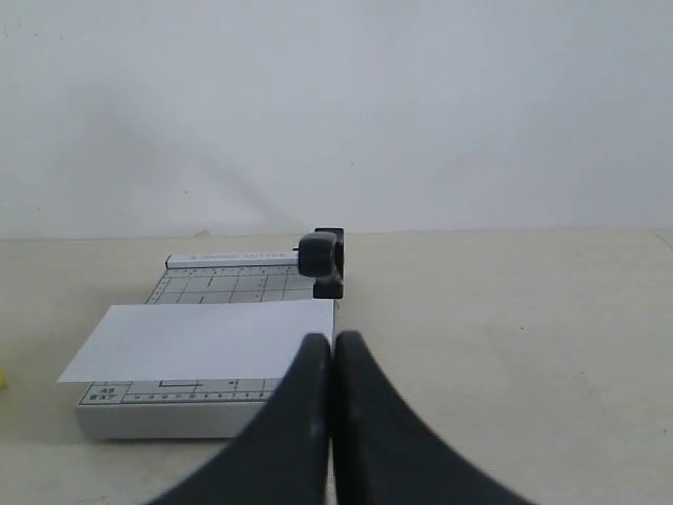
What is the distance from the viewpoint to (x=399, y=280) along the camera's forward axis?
0.582 m

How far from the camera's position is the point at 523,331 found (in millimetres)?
486

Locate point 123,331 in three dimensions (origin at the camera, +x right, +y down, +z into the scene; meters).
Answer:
(-0.184, 0.088, 0.453)

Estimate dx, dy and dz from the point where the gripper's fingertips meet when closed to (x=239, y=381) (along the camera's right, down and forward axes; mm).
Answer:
(-71, 81, 269)

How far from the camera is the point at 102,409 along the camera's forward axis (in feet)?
1.232

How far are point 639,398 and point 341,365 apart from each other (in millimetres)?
399

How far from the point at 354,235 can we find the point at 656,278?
0.348m

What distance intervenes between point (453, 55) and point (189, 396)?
1.489 ft

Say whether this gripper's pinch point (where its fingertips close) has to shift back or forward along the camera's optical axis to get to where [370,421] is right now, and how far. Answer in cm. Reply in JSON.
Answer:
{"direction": "back", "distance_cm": 4.0}

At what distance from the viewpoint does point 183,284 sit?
524 millimetres

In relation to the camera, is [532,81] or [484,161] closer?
[532,81]

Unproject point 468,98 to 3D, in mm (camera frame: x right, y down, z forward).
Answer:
(157, -156, 613)

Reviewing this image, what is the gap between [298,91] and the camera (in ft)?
2.036

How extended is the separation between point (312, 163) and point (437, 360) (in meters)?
0.310

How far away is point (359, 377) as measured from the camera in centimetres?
9.4

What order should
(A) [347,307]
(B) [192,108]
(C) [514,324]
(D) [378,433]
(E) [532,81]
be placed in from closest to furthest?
(D) [378,433] < (C) [514,324] < (A) [347,307] < (E) [532,81] < (B) [192,108]

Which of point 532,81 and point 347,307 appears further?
point 532,81

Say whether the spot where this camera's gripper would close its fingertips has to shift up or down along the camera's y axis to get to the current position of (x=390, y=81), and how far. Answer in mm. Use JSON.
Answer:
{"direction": "up", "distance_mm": 207}

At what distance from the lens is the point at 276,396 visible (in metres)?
0.088

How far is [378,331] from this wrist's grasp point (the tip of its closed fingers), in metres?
0.385

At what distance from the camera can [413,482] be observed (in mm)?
63

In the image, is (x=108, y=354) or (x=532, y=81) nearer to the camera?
(x=108, y=354)

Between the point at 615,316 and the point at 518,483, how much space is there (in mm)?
234

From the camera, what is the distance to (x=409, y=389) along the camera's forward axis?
425 millimetres

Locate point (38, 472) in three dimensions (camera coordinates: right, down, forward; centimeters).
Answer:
(-21.0, 17.1, 37.0)

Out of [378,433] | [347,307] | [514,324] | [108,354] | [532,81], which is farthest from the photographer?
[532,81]

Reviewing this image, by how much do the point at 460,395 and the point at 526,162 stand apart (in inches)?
13.41
